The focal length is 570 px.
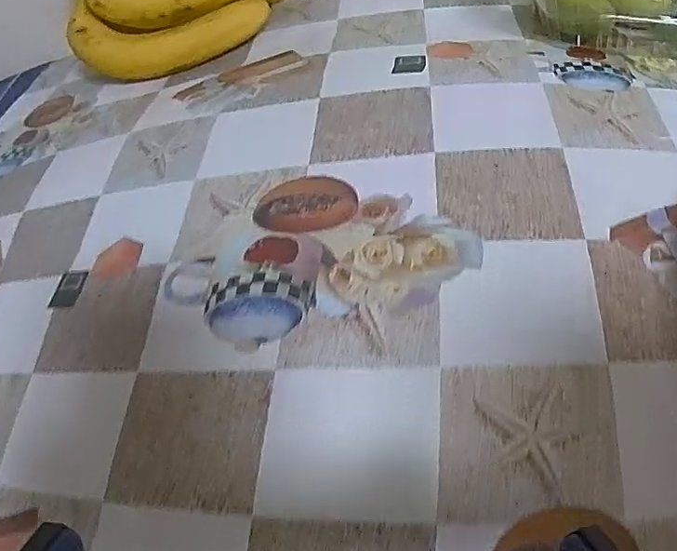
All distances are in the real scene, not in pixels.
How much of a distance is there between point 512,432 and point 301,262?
0.12m

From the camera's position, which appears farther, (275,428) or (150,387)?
(150,387)

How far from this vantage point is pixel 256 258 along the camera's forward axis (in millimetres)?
267

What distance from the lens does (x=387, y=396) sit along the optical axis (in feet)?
0.69

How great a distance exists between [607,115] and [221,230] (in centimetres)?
21.8

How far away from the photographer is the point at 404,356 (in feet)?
0.72

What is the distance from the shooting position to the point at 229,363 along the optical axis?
235 mm

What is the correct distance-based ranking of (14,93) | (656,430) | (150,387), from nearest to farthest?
(656,430) → (150,387) → (14,93)

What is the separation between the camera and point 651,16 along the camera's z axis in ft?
0.98

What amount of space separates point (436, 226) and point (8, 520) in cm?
23.6

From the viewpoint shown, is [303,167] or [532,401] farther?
[303,167]

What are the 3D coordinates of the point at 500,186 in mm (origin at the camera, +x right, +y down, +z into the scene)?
(78, -44, 265)

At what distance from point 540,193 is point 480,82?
0.10 metres

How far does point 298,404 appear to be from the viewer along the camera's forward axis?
0.22 metres

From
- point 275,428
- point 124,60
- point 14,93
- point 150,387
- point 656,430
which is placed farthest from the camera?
point 14,93

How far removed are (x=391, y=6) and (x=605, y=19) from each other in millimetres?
168

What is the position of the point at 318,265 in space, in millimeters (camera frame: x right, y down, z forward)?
(-9, -4, 256)

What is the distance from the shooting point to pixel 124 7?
38.9 centimetres

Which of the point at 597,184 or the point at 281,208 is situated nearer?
the point at 597,184

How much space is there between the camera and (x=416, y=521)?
178mm

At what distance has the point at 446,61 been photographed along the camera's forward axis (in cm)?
34.2

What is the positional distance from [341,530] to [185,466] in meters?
0.07

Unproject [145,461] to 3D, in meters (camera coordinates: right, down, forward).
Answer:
(-0.078, 0.074, 0.213)
